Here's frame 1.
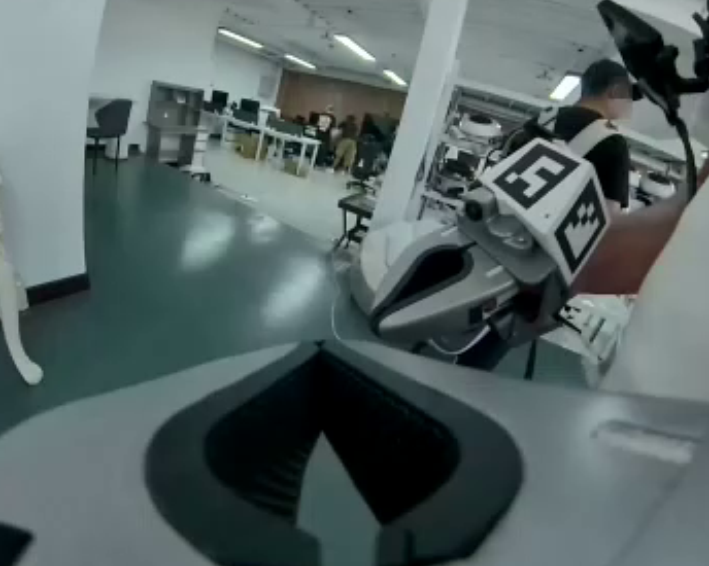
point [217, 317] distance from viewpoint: 1.6m
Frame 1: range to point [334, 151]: 5.1m
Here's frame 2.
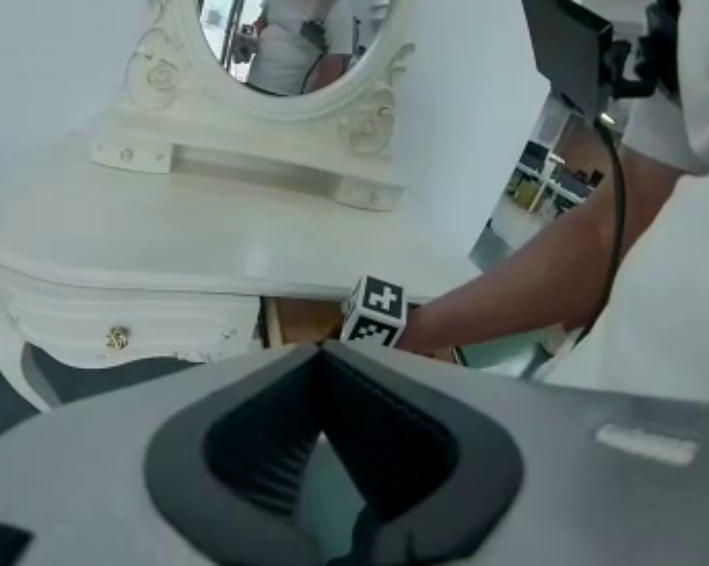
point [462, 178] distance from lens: 1.0m
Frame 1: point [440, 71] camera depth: 1.8m
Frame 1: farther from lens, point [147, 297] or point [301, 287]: Point [301, 287]
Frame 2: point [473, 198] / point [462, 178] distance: 0.1m
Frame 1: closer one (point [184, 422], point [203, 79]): Point [184, 422]
